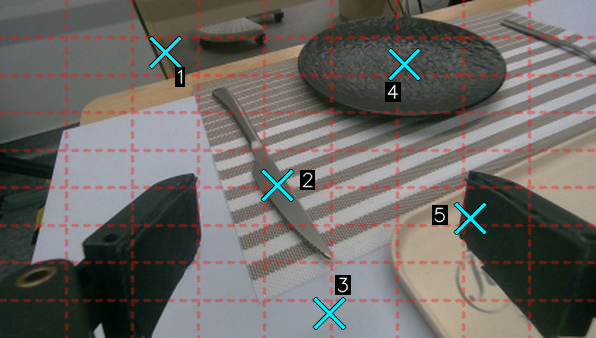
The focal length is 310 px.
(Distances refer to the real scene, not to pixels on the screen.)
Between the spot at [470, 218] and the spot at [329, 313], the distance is 10.9 cm.
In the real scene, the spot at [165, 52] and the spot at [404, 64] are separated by 121.4 cm, point to point.
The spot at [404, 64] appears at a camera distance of 33.6 cm.
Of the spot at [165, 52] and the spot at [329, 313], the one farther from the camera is the spot at [165, 52].
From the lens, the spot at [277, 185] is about 23.6 cm away.
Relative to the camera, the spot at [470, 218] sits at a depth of 9.2 cm.
